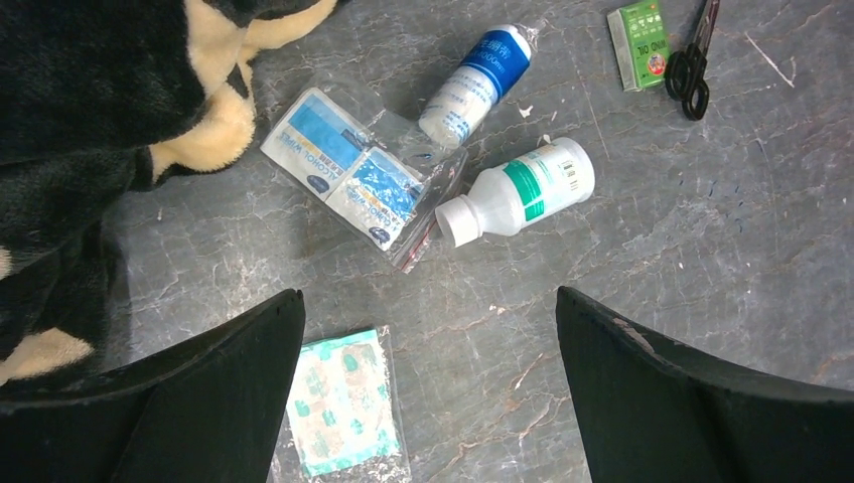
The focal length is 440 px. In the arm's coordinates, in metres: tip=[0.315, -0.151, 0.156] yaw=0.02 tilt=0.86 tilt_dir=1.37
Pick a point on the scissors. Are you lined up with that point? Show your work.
Scissors: pixel (686, 62)
Where the gripper would land if lowered straight down: (375, 261)
Error right in the image ≈ 0.229 m
Error up in the image ≈ 0.143 m
Image right, in the arm's axes = (cos(yaw), sin(yaw)) = (cos(0.02), sin(0.02)) = (1.000, 0.020)
Image up, in the arm's axes = (-sin(yaw), cos(yaw)) = (-0.020, 1.000)
Move = error right · image right + error up · image up = 0.229 · (1.000, 0.020) + 0.143 · (-0.020, 1.000) = (0.226, 0.148) m
Goal = tip + move = (0.315, -0.151) + (0.226, 0.148) = (0.541, -0.003) m
Length of the move = √(0.226² + 0.148²) = 0.270 m
Lined up (within 0.02 m)? 0.270 ≥ 0.02, so no
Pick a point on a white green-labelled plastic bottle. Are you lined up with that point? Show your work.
White green-labelled plastic bottle: pixel (523, 190)
Where the gripper would land if lowered straight down: (375, 261)
Error right in the image ≈ 0.086 m
Error up in the image ≈ 0.044 m
Image right, in the arm's axes = (cos(yaw), sin(yaw)) = (cos(0.02), sin(0.02)) = (1.000, 0.020)
Image up, in the arm's axes = (-sin(yaw), cos(yaw)) = (-0.020, 1.000)
Move = error right · image right + error up · image up = 0.086 · (1.000, 0.020) + 0.044 · (-0.020, 1.000) = (0.085, 0.046) m
Goal = tip + move = (0.315, -0.151) + (0.085, 0.046) = (0.400, -0.105) m
Length of the move = √(0.085² + 0.046²) = 0.097 m
Lined up (within 0.02 m)? 0.097 ≥ 0.02, so no
